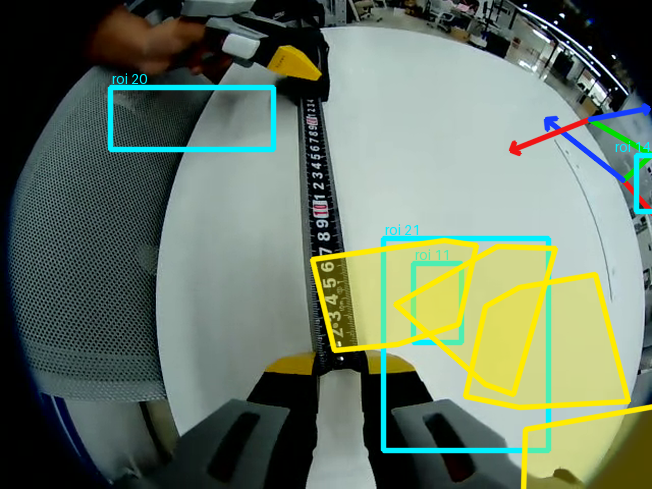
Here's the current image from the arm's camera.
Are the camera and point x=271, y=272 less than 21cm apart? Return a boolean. True
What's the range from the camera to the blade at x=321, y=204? 14.3cm.
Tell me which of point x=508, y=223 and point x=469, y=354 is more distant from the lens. Point x=508, y=223.
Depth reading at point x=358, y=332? 13.1cm.
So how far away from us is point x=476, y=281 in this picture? 13.7cm.
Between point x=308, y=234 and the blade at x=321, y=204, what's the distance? 2.3cm.
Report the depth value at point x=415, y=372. 7.9cm.
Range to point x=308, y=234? 13.6cm.
